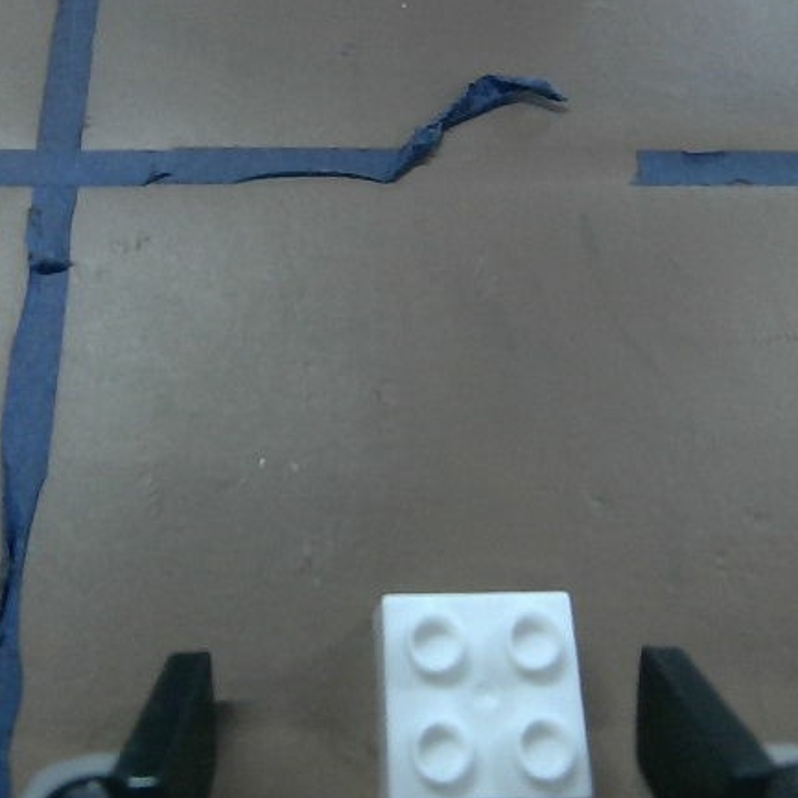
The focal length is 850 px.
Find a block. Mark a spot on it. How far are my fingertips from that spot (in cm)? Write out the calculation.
Where the fingertips would meet: at (424, 690), depth ≈ 16.0 cm
Block: at (480, 679), depth ≈ 13.9 cm
Ahead = object depth − fingertip depth = 13.9 − 16.0 = -2.1 cm
Right of the fingertips ≈ 0.8 cm
Down from the fingertips ≈ -1.0 cm
Total distance = √(ahead² + right² + down²) = √((-2.1)² + 0.8² + (-1.0)²) = 2.5 cm
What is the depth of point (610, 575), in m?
0.17
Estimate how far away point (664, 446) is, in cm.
17.7
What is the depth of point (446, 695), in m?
0.14
